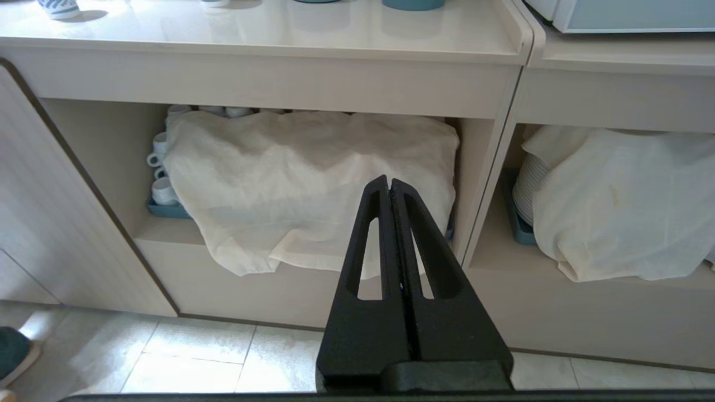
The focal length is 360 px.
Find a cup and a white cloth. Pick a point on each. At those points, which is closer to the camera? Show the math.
Cup: pixel (165, 197), depth: about 94.2 cm
White cloth: pixel (271, 172), depth: about 85.2 cm
Comparison: 85.2 < 94.2
Closer to the camera: white cloth
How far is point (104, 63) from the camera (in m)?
0.587
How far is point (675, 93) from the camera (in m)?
0.518
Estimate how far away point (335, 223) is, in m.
0.861
